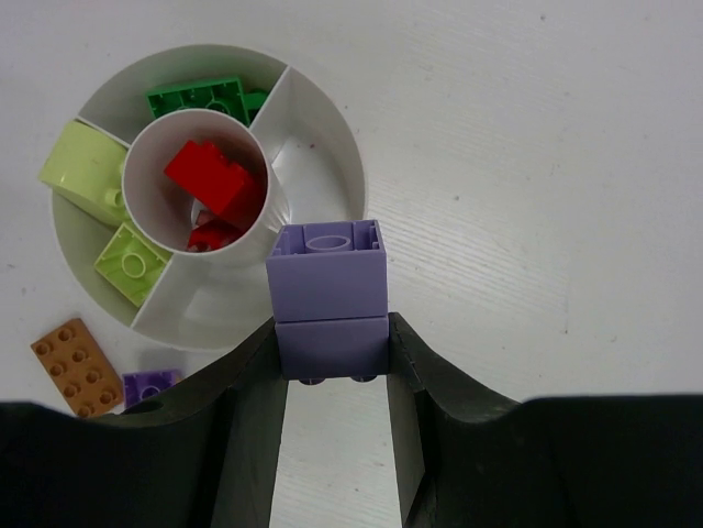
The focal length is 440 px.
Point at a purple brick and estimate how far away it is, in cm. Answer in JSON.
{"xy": [325, 268], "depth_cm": 11.6}
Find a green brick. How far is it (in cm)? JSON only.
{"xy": [130, 263], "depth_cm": 21.7}
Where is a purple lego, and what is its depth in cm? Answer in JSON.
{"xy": [143, 385], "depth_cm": 26.9}
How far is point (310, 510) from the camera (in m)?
0.293
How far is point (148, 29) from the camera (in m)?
0.299
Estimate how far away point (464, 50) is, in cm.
31.6
